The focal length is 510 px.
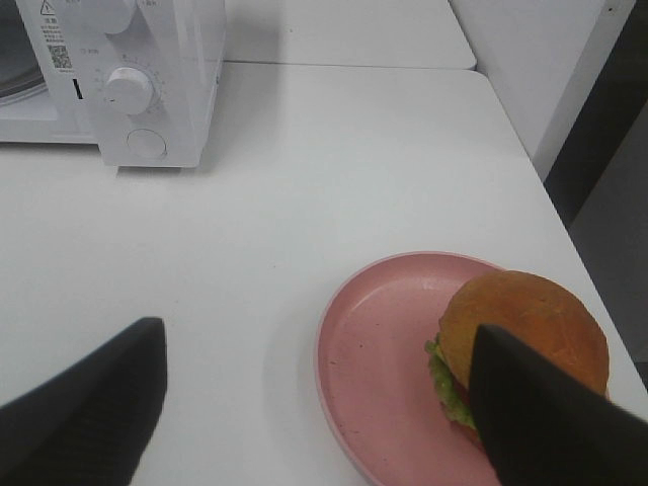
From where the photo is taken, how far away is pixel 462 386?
31.6 centimetres

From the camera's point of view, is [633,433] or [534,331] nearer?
[633,433]

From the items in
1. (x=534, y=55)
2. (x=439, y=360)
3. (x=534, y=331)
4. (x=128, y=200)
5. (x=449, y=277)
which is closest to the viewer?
(x=534, y=331)

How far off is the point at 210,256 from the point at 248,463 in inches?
7.08

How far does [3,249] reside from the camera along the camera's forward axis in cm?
44.0

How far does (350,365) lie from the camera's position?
0.36 m

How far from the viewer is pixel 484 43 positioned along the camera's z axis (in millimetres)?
718

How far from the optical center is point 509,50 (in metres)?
0.64

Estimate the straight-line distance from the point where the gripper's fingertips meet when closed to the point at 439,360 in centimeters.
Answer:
23.2

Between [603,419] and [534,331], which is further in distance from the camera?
[534,331]

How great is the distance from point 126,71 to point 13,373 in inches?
9.78

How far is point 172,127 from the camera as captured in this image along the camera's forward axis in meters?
0.47

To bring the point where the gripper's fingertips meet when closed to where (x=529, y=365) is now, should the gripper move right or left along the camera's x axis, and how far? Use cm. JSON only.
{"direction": "right", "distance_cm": 4.0}

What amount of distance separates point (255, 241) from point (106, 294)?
129mm

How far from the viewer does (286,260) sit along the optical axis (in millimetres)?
443

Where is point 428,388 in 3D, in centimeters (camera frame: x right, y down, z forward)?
(7.3, 11.4, 35.5)

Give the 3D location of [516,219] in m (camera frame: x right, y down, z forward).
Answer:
(0.188, -0.006, 0.497)

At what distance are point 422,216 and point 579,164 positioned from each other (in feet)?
2.65

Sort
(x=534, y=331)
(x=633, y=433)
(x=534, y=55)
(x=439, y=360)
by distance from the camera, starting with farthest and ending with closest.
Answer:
1. (x=534, y=55)
2. (x=439, y=360)
3. (x=534, y=331)
4. (x=633, y=433)

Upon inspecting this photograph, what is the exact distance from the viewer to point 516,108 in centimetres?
61.5

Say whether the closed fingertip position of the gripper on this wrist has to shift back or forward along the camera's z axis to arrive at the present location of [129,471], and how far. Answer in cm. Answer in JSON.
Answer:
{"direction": "back", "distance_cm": 2.3}

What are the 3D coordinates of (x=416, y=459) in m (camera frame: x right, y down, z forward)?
(0.058, 0.147, 0.321)

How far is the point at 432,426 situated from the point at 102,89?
0.38 m

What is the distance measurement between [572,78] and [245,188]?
0.34 metres

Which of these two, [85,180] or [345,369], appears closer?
[345,369]

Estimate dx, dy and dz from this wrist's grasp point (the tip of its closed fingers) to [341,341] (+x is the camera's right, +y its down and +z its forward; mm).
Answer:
(13, 55, 255)

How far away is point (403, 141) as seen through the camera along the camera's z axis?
0.58m
